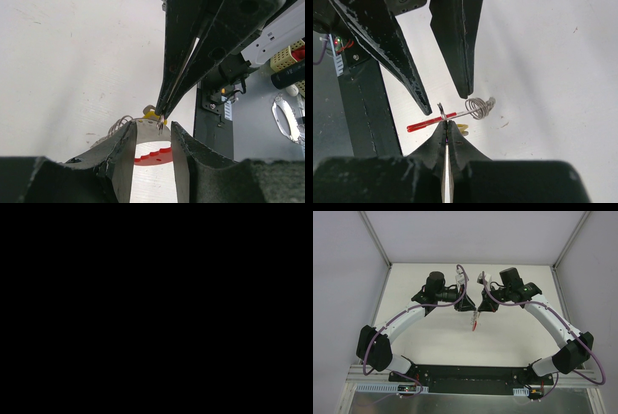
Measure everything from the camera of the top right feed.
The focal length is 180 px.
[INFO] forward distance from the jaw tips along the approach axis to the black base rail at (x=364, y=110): 19.3 centimetres
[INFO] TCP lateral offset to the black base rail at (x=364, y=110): 20.8 centimetres left
